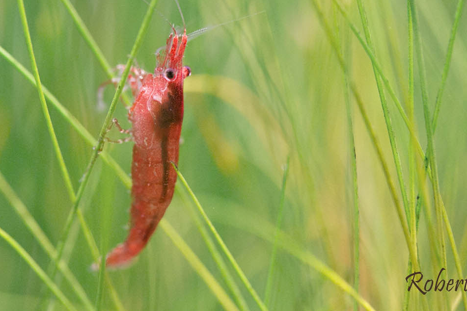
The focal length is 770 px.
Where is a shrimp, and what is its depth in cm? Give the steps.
Position in the image: (153, 145)
Endpoints: (125, 266), (175, 30)
Apparent span = sqrt((175 - 125)^2 + (266 - 30)^2) = 241 px
Actual span: about 2.3 cm
Distance from the camera = focal length * actual span / apparent span = 770 * 2.3 / 241 = 7.3 cm
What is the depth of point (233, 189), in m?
0.102
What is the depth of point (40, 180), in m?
0.092
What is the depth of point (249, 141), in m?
0.107
